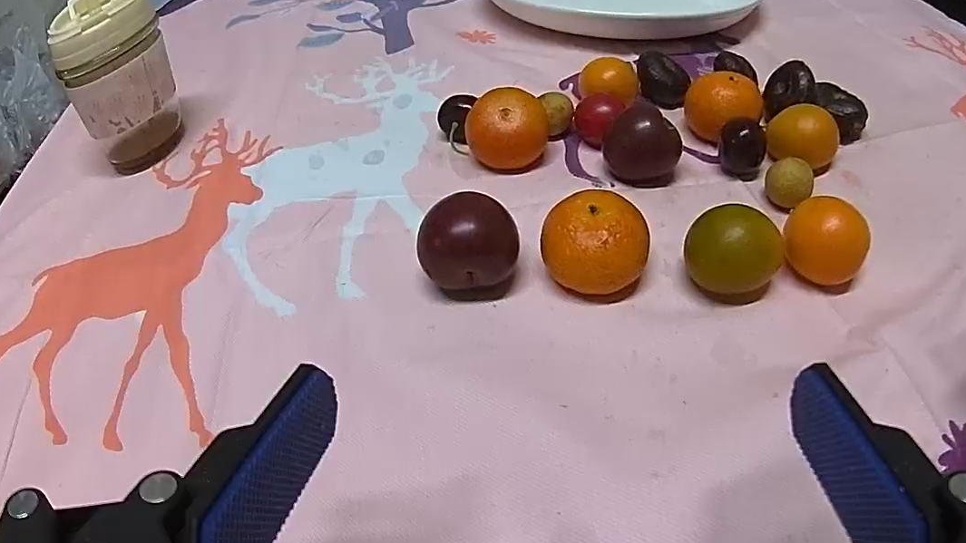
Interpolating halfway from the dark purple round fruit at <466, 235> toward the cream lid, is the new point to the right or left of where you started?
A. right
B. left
B.
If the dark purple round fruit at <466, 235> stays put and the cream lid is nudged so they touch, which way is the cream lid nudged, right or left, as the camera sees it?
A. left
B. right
B.
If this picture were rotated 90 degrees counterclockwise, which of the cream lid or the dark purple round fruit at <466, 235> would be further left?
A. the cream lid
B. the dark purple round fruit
A.
